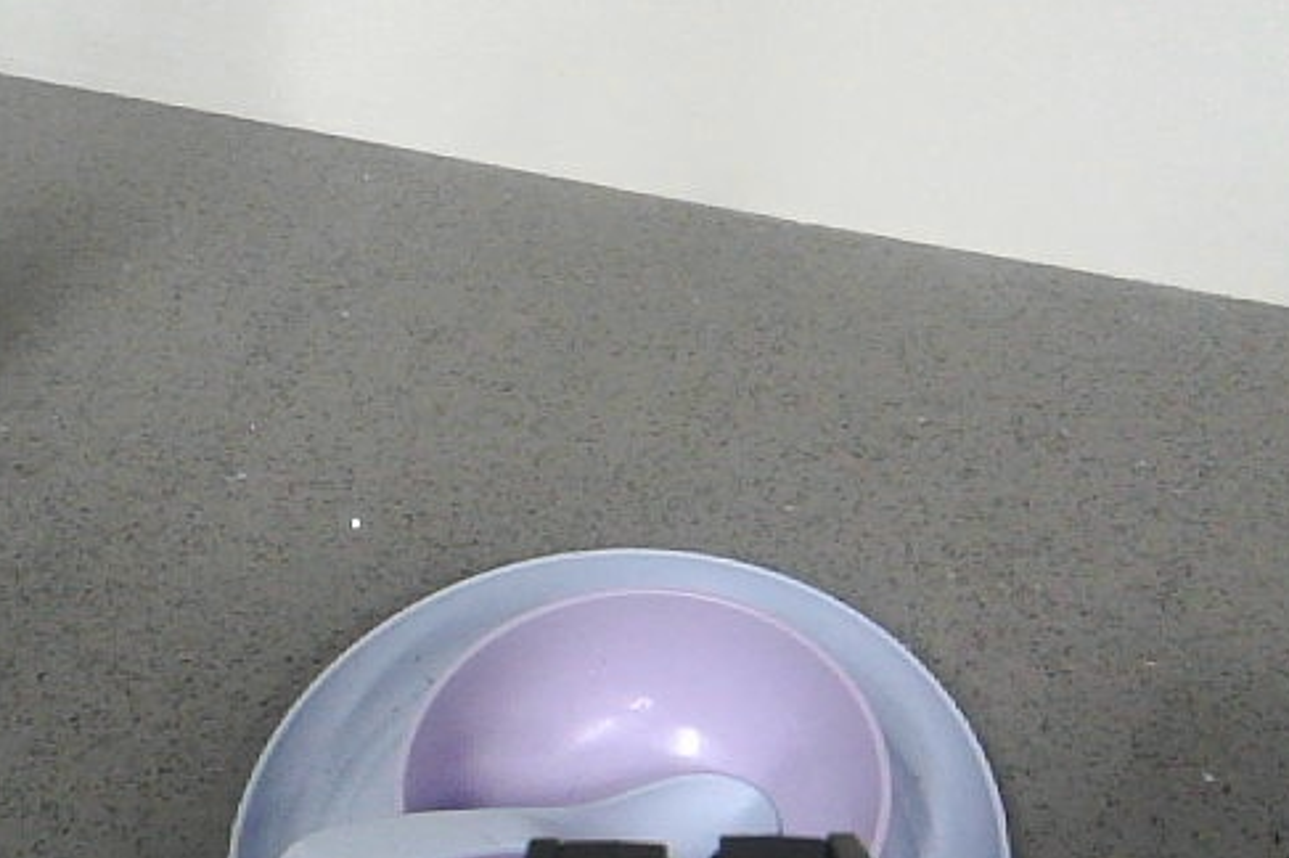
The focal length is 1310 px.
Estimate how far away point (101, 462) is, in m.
0.534
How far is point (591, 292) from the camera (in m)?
0.624
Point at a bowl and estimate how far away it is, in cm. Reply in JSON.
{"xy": [599, 695], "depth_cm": 40.9}
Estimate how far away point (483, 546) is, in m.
0.500
